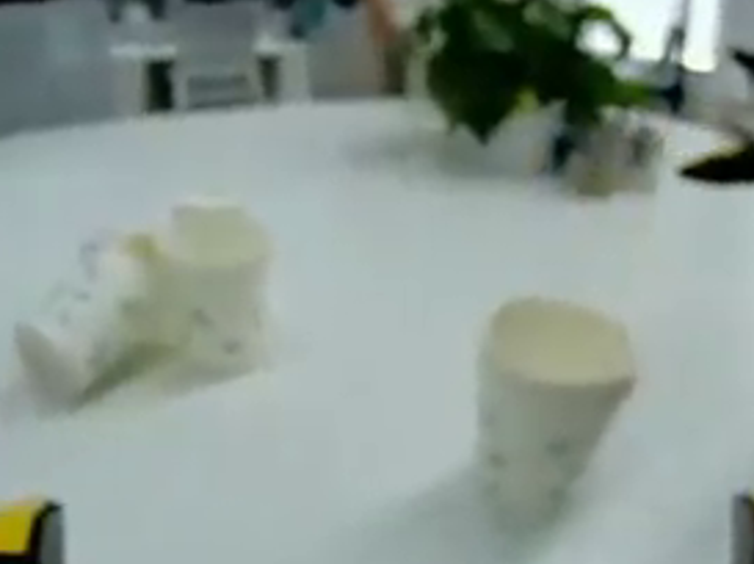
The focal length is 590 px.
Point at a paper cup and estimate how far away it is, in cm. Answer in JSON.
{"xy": [216, 247], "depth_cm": 34.4}
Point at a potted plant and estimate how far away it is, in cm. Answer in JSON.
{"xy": [512, 73], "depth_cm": 77.6}
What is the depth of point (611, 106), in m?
0.767
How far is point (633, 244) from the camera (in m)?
0.645
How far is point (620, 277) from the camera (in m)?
0.547
